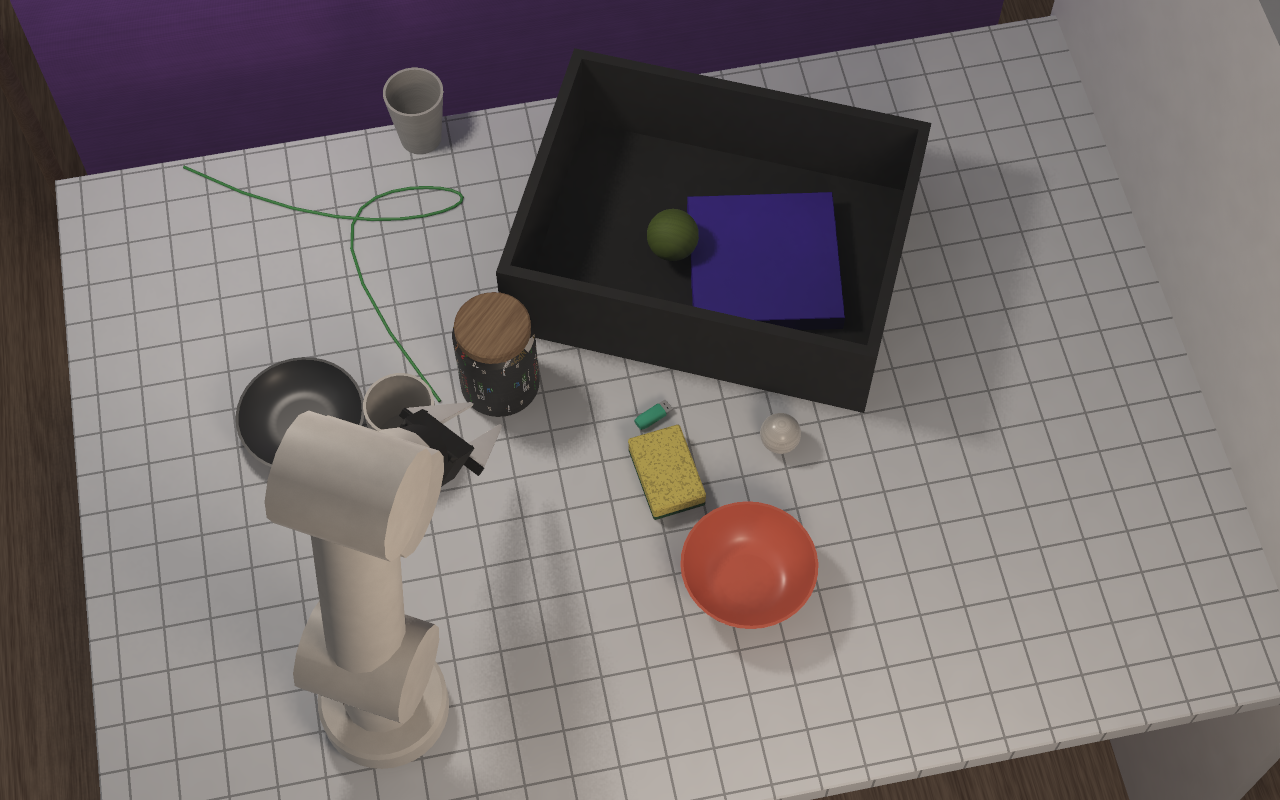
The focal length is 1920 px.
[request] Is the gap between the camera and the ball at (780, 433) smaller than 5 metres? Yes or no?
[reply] yes
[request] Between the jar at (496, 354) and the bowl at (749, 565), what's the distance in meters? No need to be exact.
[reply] 0.3 metres
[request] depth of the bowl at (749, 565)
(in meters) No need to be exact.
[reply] 2.0 metres
